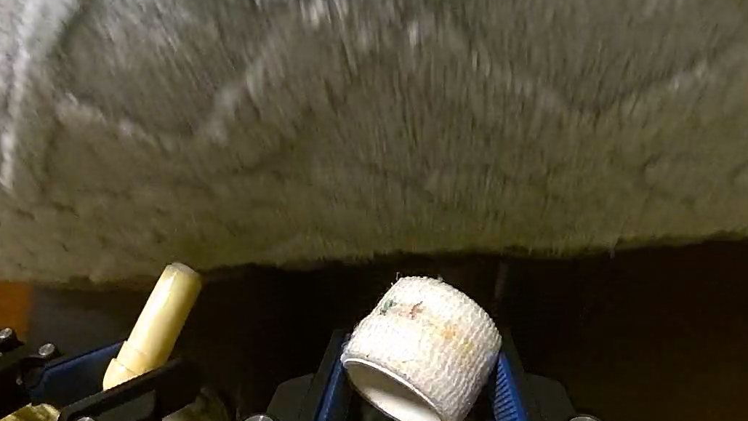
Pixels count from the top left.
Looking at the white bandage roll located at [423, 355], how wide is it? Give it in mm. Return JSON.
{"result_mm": 31}
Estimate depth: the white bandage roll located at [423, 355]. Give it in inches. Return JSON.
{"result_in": 3.6}
